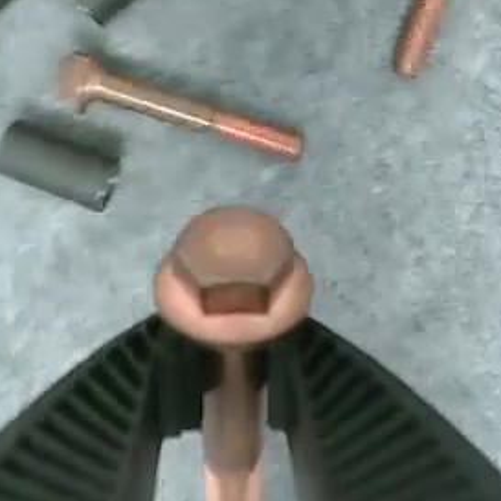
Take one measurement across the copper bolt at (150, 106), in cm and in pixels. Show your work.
Real size ≈ 7.5 cm
Opposite edges: (59, 73), (297, 159)
Size in pixels = √((297 − 59)² + (159 − 73)²) = 253 px
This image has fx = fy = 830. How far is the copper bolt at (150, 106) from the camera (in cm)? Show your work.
Distance from the camera = focal length × real size / size in pixels = 830 × 7.5 / 253 = 24.6 cm
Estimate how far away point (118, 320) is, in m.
0.264
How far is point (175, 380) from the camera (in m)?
0.110
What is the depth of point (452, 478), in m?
0.086
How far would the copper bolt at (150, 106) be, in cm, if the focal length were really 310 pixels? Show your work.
Distance from the camera = focal length × real size / size in pixels = 310 × 7.5 / 253 = 9.2 cm
